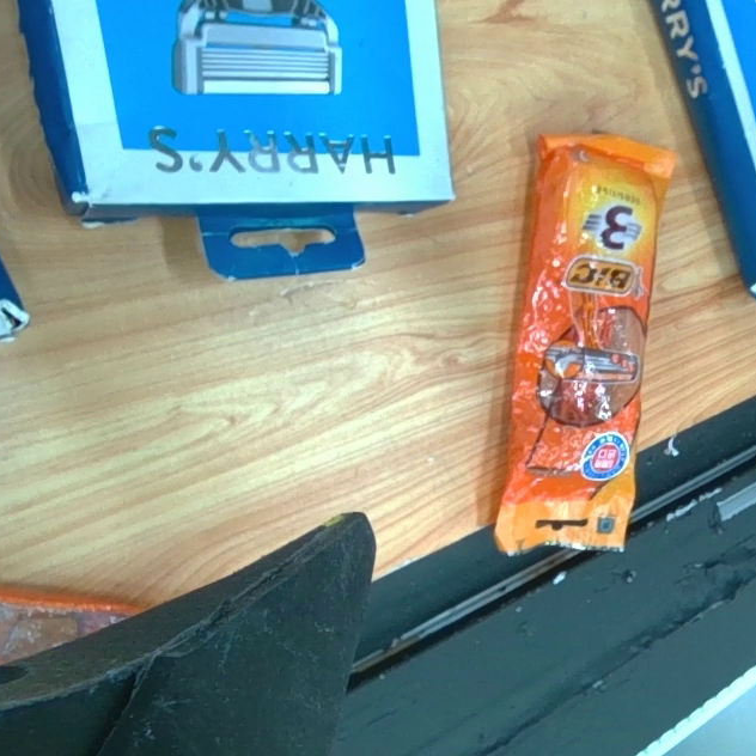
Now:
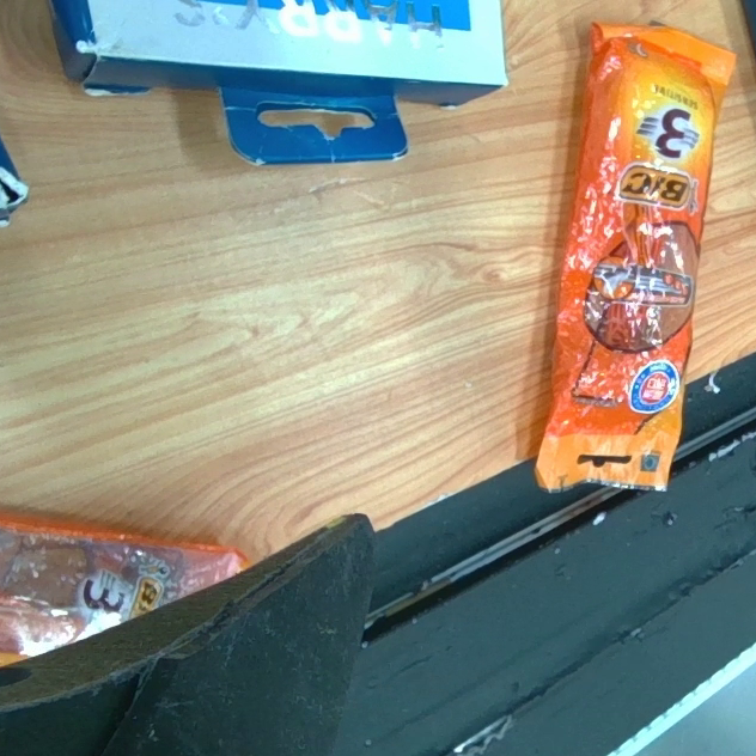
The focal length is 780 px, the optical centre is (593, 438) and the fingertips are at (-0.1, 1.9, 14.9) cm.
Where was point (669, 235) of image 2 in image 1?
[615, 318]
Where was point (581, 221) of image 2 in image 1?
[532, 310]
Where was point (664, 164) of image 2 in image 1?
[608, 255]
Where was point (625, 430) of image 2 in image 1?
[579, 496]
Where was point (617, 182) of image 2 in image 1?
[564, 273]
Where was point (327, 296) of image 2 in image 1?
[297, 385]
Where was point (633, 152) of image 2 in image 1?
[578, 246]
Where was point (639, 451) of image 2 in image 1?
[595, 515]
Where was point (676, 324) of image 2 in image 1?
[624, 399]
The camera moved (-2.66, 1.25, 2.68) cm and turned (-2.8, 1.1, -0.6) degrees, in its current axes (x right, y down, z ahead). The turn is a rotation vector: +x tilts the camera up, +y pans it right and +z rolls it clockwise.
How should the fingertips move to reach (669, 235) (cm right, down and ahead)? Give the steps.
Same point in image 1: (615, 318)
Lens distortion: small
Without the rotation = (615, 318) rotated by (2.8, -1.1, 0.6) degrees = (602, 279)
Shift in x = 602 - 669 = -67 px
Pixels from centre = 602 - 593 = 9 px
Depth = (focal length * move right - pixels from centre * move ahead) / shift = (780 * (-2.66) - 9 * 2.68) / (-67) = (-2074.8 - 24.12) / (-67) = -2098.92 / (-67) = 31.3 cm
Right of the camera = (x - centre x) * depth / focal length = (669 - 593) * 31.3 / 780 = 3.0 cm
Down from the camera = (y - centre y) * depth / focal length = (235 - 438) * 31.3 / 780 = -8.1 cm
From the fingertips = (right, down, depth) - fingertips = (3.0, -8.1, 31.3) - (-0.1, 1.9, 14.9) = (3.1, -10.0, 16.4) cm
Between the fingers? no
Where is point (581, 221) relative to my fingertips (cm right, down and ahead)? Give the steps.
Same point in image 1: (532, 310)
Lens distortion: small
Without the rotation = (532, 310) rotated by (2.8, -1.1, 0.6) degrees = (518, 270)
Shift in x = 518 - 581 = -63 px
Pixels from centre = 518 - 593 = -75 px
Depth = (focal length * move right - pixels from centre * move ahead) / shift = (780 * (-2.66) - (-75) * 2.68) / (-63) = (-2074.8 - (-201)) / (-63) = -1873.8 / (-63) = 29.7 cm
Right of the camera = (x - centre x) * depth / focal length = (581 - 593) * 29.7 / 780 = -0.5 cm
Down from the camera = (y - centre y) * depth / focal length = (221 - 438) * 29.7 / 780 = -8.3 cm
From the fingertips = (right, down, depth) - fingertips = (-0.5, -8.3, 29.7) - (-0.1, 1.9, 14.9) = (-0.4, -10.2, 14.8) cm
Between the fingers? no
